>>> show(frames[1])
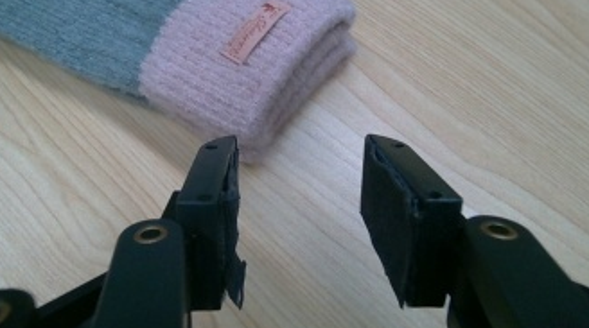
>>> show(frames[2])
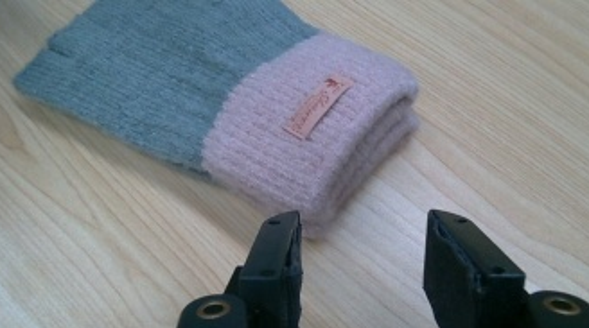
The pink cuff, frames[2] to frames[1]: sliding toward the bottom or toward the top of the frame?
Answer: toward the top
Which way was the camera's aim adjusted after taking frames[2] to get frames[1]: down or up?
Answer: down
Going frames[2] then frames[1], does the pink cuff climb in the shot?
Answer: yes
